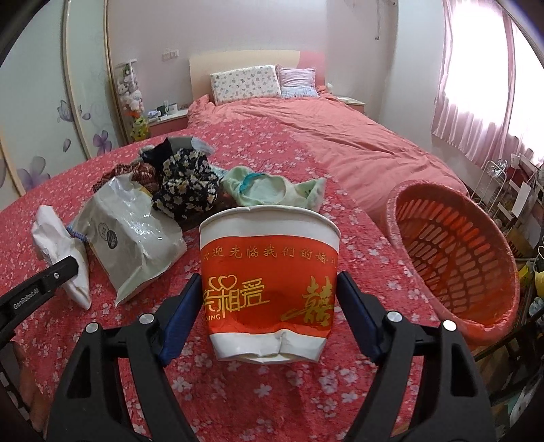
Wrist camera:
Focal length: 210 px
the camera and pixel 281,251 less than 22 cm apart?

Yes

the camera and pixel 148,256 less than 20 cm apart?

Yes

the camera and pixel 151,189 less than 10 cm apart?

No

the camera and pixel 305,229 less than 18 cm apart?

Yes

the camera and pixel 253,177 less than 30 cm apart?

Yes

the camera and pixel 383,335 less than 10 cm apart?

Yes

